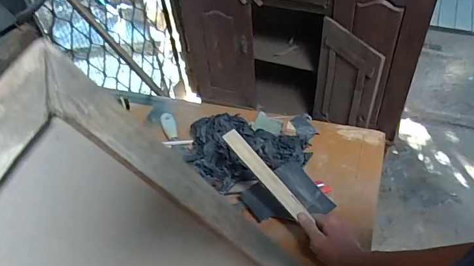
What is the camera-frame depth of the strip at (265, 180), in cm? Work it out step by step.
Edges: (230, 130), (313, 223)
Physical size across the view ≈ 21.7 cm
Size in pixels = √((313 - 230)² + (223 - 130)²) = 125 px
Focal length ≈ 370 px
Distance from the camera = focal length · physical size / size in pixels = 370 · 21.7 / 125 = 64.2 cm
